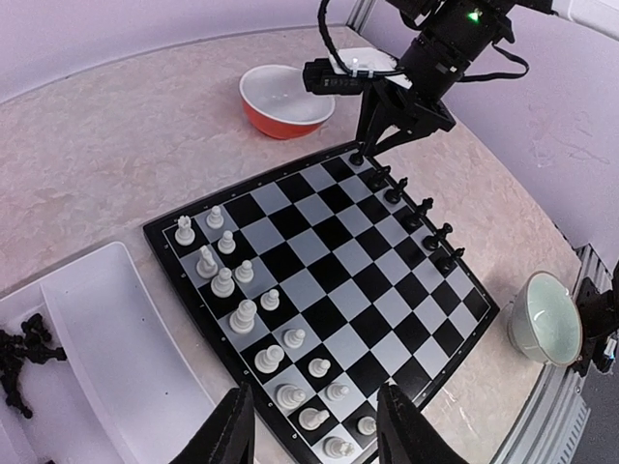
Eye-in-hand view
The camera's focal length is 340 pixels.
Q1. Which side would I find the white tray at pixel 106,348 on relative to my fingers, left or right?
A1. The answer is left.

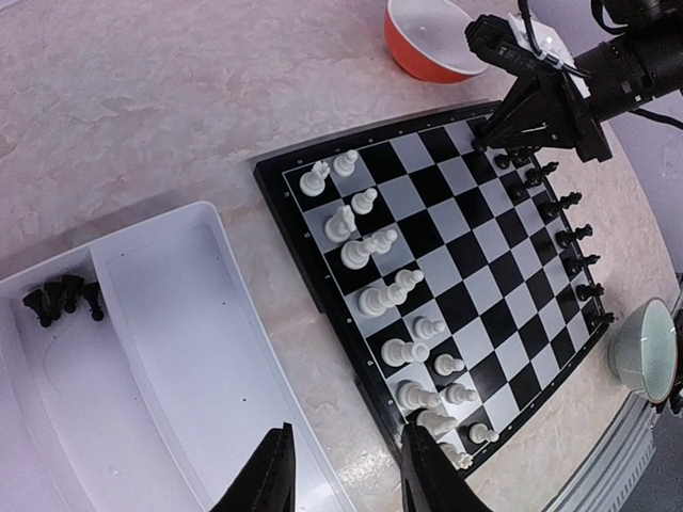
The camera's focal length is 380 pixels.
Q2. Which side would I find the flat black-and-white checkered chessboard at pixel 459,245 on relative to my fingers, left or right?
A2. The answer is right.

